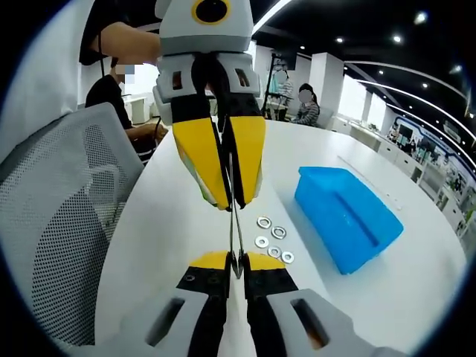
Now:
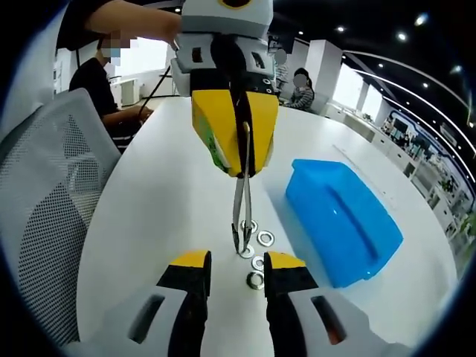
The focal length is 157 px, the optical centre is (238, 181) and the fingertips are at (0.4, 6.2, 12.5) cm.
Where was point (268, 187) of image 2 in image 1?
[277, 190]
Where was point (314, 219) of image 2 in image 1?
[320, 214]
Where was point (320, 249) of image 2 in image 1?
[327, 241]
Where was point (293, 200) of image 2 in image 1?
[301, 201]
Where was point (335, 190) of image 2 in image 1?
[339, 193]
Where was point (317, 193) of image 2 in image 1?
[322, 196]
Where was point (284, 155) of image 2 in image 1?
[291, 163]
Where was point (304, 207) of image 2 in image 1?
[311, 206]
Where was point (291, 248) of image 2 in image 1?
[300, 241]
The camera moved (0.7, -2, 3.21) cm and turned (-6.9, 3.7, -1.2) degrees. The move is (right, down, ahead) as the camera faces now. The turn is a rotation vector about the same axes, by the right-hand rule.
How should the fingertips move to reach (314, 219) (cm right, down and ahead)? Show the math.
In image 1: (320, 214)
Lens distortion: noticeable, but triangulation still works here
Corrected for the turn = (320, 214) rotated by (6.9, -3.7, 1.2) degrees = (306, 195)
Shift in y = 195 − 219 = -24 px
Pixels from centre = 195 − 181 = 14 px
Depth = (focal length × move down − pixels from centre × move ahead) / shift = (157 × (-2) − 14 × 3.21) / (-24) = (-314 − 44.94) / (-24) = -358.94 / (-24) = 15.0 cm
Right of the camera ≈ 8.1 cm
Down from the camera ≈ 4.0 cm
Offset = (right, down, depth) − fingertips = (8.1, 4.0, 15.0) − (0.4, 6.2, 12.5) = (7.7, -2.2, 2.5) cm
Is that point where the fingertips would close? no
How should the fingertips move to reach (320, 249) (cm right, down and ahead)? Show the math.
In image 1: (327, 241)
Lens distortion: noticeable, but triangulation still works here
Corrected for the turn = (327, 241) rotated by (6.9, -3.7, 1.2) degrees = (310, 220)
Shift in y = 220 − 249 = -29 px
Pixels from centre = 220 − 181 = 39 px
Depth = (focal length × move down − pixels from centre × move ahead) / shift = (157 × (-2) − 39 × 3.21) / (-29) = (-314 − 125.19) / (-29) = -439.19 / (-29) = 15.1 cm
Right of the camera ≈ 9.4 cm
Down from the camera ≈ 7.8 cm
Offset = (right, down, depth) − fingertips = (9.4, 7.8, 15.1) − (0.4, 6.2, 12.5) = (9.0, 1.6, 2.6) cm
Is that point where the fingertips would close? no
